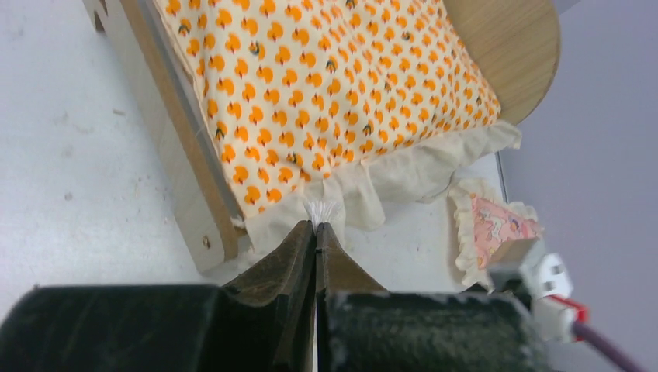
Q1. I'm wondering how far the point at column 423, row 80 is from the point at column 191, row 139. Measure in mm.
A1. 280 mm.

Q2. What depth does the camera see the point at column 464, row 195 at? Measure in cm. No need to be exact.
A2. 61 cm.

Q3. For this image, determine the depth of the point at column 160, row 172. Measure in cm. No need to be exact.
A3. 39 cm.

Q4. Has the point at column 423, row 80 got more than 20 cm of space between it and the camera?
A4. Yes.

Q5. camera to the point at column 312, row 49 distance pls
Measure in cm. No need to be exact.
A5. 32 cm.

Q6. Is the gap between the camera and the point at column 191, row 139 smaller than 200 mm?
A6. No.

